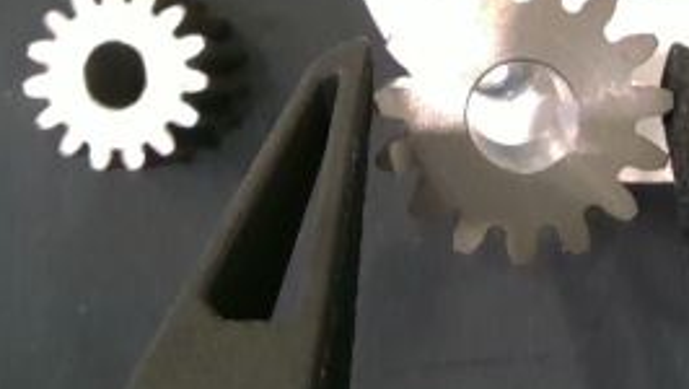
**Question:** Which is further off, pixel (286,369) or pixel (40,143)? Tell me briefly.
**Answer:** Pixel (40,143) sits farther back.

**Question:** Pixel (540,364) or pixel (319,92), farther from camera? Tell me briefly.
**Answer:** It would be pixel (540,364).

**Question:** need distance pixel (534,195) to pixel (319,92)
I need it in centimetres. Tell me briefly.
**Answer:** About 3.2 centimeters, straight-line.

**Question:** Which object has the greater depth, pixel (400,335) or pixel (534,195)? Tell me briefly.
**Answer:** I think pixel (400,335).

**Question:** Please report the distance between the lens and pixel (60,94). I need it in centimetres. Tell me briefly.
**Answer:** Depth: 19.2 centimeters.

